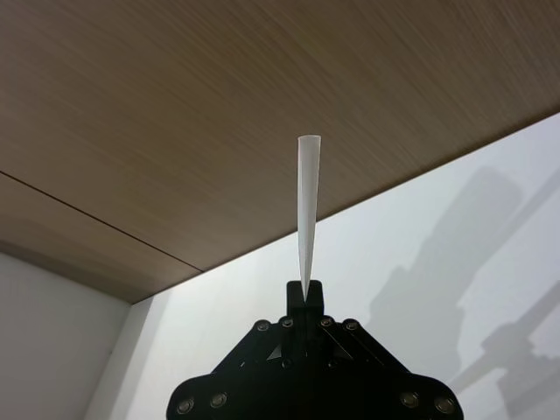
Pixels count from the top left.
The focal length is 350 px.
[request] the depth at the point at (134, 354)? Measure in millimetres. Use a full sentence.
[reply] Looking through the camera, the point at (134, 354) is about 706 millimetres away.
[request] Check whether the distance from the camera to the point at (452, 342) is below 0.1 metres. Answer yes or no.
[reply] no
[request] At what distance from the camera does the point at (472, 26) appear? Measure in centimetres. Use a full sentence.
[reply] In this image, the depth of the point at (472, 26) is roughly 24.1 centimetres.
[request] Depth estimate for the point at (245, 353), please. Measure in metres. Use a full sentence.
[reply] Looking through the camera, the point at (245, 353) is about 0.137 metres away.
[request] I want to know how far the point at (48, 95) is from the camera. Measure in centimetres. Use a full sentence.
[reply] Along the camera's viewing axis, the point at (48, 95) is 35.4 centimetres out.
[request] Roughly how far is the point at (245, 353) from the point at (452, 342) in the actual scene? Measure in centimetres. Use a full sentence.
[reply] A string stretched from the point at (245, 353) to the point at (452, 342) would measure 18.7 centimetres.
